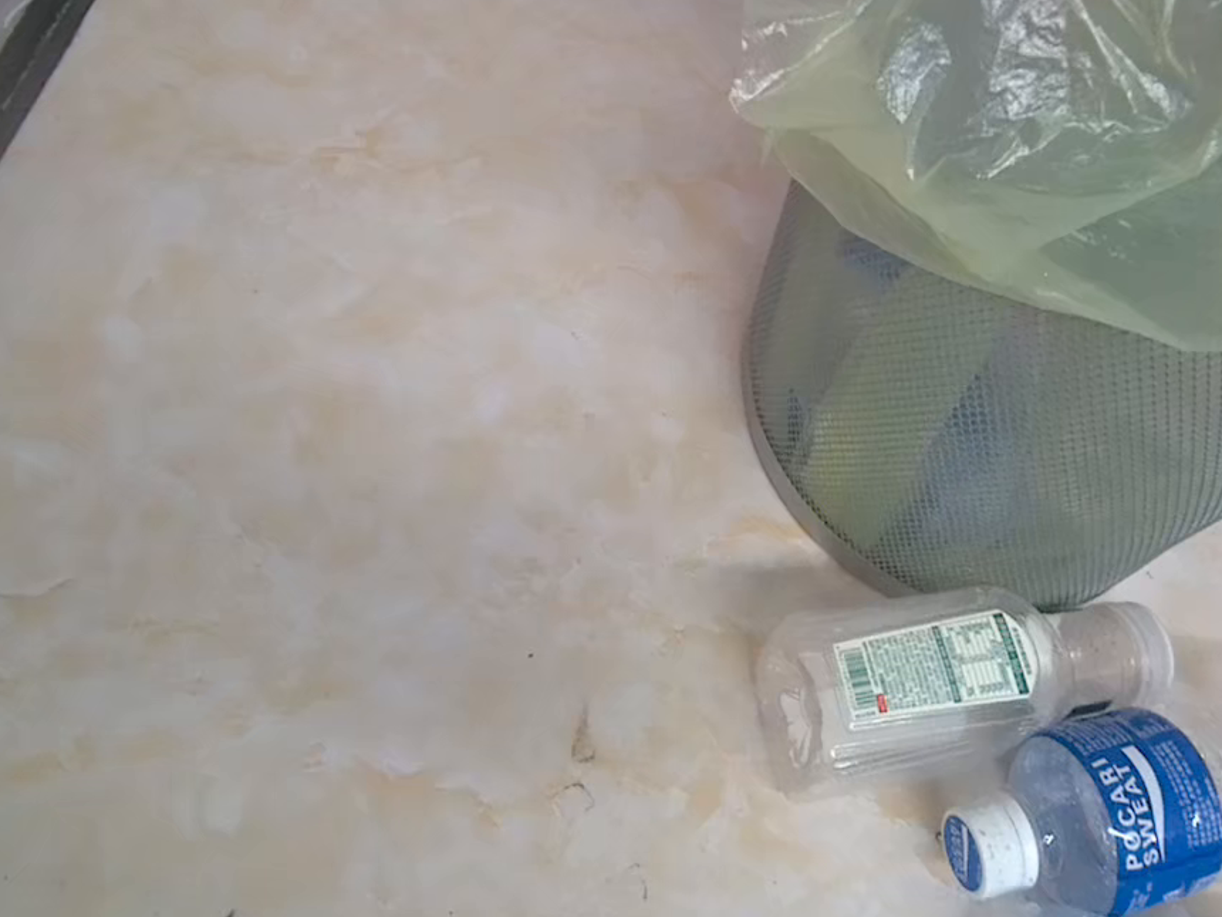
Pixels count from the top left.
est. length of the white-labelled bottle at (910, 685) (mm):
165
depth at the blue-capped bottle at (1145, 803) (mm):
326
